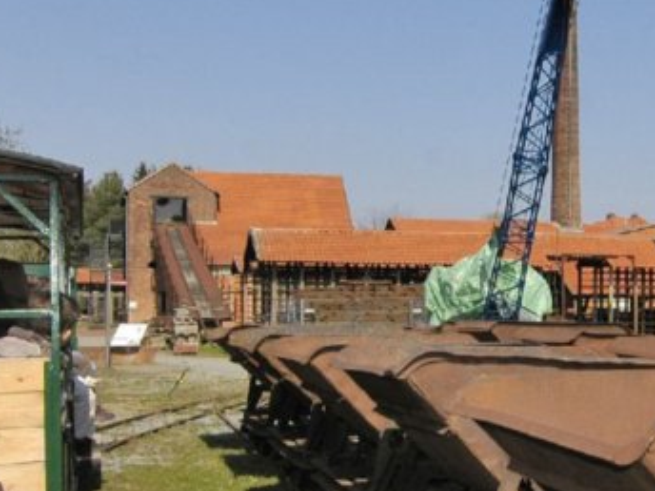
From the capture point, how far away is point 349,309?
1458 inches

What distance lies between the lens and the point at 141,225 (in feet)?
162

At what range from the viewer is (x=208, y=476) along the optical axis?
11.8m

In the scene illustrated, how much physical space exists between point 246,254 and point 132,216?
984cm

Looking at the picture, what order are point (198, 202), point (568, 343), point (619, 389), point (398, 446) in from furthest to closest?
point (198, 202), point (568, 343), point (398, 446), point (619, 389)

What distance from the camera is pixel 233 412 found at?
1730 centimetres

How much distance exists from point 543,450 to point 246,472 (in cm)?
825

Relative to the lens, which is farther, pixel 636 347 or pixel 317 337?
pixel 317 337

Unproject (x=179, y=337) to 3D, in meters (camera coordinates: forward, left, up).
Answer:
(35.73, 4.21, -2.66)

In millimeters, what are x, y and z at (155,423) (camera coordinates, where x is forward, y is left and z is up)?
(16080, 2196, -2307)

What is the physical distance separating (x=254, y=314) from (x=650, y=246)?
13.3 meters

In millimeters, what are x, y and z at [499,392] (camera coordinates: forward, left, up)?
(4955, -734, -620)

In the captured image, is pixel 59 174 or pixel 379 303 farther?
pixel 379 303

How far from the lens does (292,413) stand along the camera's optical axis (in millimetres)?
12227

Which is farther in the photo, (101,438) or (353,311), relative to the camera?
(353,311)

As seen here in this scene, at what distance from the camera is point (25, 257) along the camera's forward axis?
89.5 ft

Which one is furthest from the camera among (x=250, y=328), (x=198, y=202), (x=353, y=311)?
(x=198, y=202)

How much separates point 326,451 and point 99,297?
38.9m

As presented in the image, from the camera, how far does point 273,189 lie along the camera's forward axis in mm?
54327

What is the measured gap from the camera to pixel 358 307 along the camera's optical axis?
1461 inches

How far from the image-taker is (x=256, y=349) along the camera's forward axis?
38.2ft

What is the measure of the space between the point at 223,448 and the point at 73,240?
157 inches

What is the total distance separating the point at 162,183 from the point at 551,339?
41267 millimetres
